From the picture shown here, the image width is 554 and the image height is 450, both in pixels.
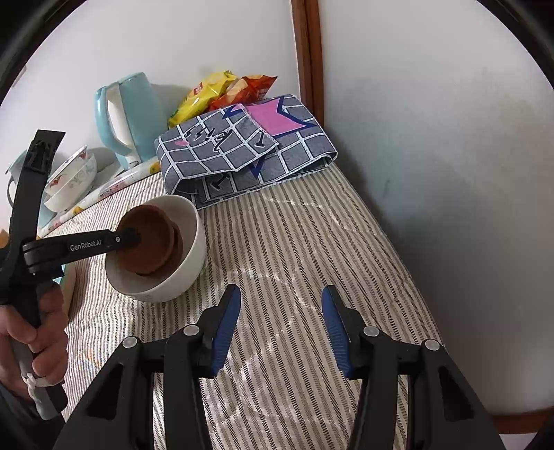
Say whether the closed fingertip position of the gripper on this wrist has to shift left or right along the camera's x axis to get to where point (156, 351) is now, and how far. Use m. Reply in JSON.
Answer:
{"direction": "left", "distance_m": 0.050}

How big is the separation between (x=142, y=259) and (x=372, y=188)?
43.5 centimetres

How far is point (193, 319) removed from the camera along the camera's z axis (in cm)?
19.0

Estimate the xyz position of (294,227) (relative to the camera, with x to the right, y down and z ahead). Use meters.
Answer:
(0.015, -0.010, 0.247)

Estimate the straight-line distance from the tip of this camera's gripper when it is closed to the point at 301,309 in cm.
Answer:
7.1

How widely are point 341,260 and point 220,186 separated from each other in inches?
7.41

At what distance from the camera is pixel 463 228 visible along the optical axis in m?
0.209

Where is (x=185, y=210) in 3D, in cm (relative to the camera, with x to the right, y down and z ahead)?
(-10.2, -2.7, 21.1)

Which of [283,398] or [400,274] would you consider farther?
[400,274]

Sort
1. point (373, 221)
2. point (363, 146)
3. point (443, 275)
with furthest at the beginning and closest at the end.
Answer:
point (363, 146)
point (443, 275)
point (373, 221)

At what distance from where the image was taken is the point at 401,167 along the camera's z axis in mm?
309

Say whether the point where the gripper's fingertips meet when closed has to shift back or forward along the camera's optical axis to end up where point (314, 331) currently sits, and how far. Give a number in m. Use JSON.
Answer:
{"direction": "forward", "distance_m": 0.047}

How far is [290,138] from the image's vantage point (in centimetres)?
29.6

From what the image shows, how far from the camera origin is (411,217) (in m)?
0.323

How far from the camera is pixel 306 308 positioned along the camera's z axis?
0.190 meters

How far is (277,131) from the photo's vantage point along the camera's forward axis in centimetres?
30.1

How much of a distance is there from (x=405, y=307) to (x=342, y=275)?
0.246ft

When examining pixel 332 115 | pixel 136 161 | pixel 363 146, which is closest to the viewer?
pixel 136 161

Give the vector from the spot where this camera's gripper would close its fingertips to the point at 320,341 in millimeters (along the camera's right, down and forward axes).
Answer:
(34, 57, 42)

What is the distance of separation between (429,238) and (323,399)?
0.944 ft

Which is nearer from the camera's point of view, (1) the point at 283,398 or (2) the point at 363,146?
(1) the point at 283,398

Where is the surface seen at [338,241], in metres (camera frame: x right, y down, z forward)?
(0.064, 0.006, 0.232)

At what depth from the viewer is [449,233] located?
0.783ft

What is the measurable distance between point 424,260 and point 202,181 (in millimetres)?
383

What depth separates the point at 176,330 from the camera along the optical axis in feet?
0.602

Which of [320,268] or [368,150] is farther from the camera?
[368,150]

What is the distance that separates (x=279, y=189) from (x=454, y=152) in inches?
9.63
